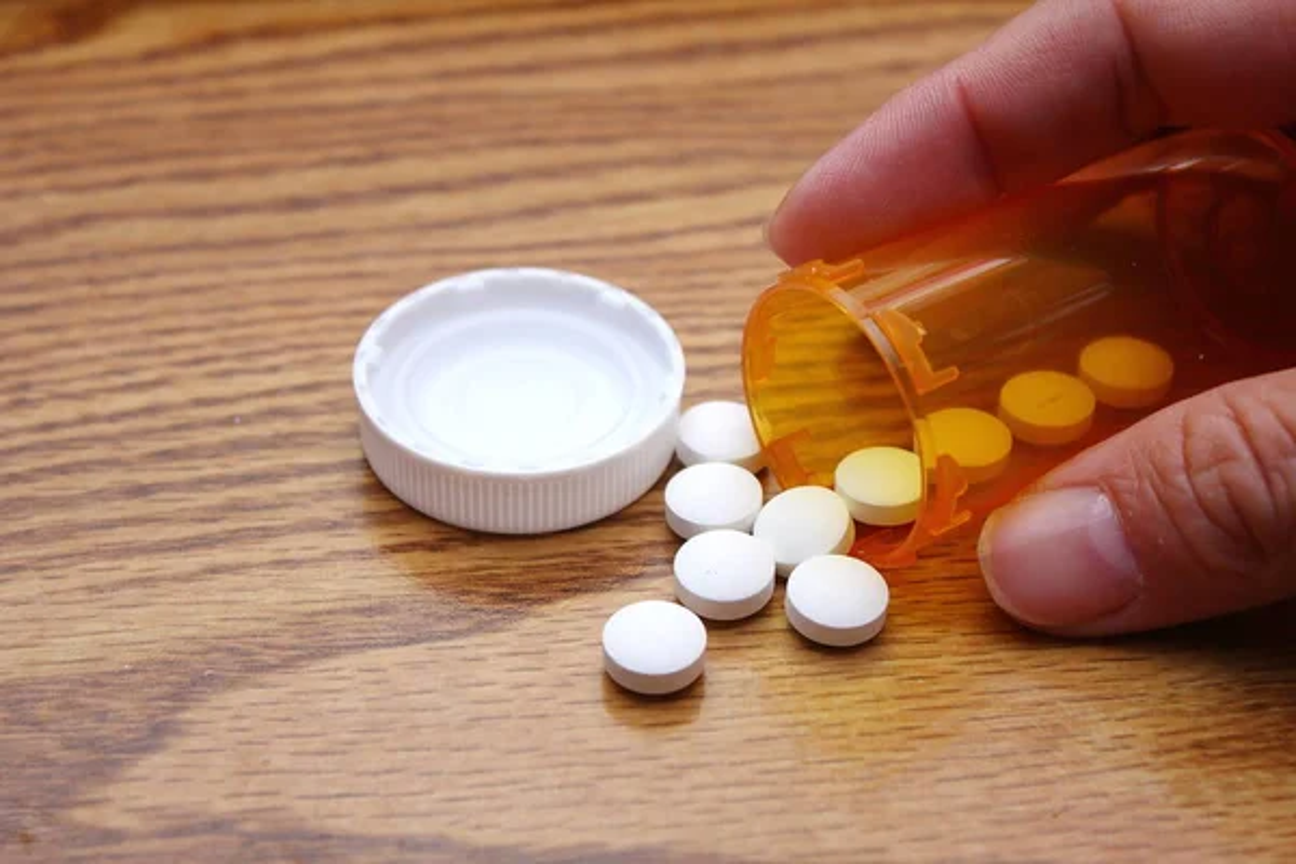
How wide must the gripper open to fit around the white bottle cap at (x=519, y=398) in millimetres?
approximately 33 mm
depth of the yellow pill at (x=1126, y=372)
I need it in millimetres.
approximately 235 mm
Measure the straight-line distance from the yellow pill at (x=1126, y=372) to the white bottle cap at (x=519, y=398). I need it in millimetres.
approximately 62 mm
